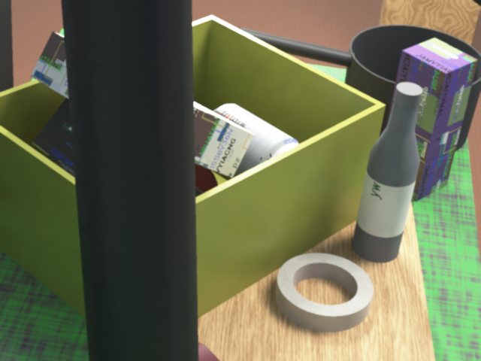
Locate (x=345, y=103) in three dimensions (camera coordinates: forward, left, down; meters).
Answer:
(1.319, -0.132, -0.097)

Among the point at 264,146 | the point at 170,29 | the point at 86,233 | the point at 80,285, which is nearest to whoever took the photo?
the point at 170,29

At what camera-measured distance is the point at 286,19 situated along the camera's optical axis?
10.834 feet

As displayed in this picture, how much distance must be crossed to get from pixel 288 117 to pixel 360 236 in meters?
0.202

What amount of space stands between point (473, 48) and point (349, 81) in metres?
0.199

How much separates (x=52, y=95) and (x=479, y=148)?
1726 millimetres

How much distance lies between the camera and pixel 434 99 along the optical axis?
4.380 feet

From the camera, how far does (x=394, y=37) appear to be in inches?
63.44

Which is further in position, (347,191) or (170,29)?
(347,191)

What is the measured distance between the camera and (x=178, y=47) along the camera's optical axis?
0.667 meters

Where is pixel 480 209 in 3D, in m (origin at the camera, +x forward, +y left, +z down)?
(2.539, -0.580, 0.070)

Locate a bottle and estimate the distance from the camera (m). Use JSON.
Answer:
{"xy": [389, 181], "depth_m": 1.234}

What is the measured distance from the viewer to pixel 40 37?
3.044 meters

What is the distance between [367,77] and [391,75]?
185mm

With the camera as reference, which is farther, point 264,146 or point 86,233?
point 264,146

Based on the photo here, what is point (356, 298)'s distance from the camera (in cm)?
120.4

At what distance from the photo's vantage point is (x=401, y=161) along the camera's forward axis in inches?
48.09

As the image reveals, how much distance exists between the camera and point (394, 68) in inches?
64.66
